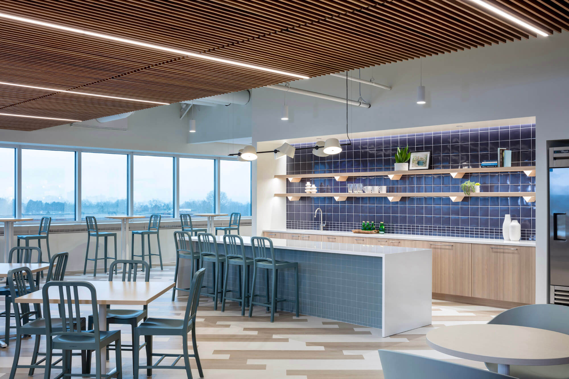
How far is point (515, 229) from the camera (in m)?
6.570
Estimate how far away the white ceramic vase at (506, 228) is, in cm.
667.2
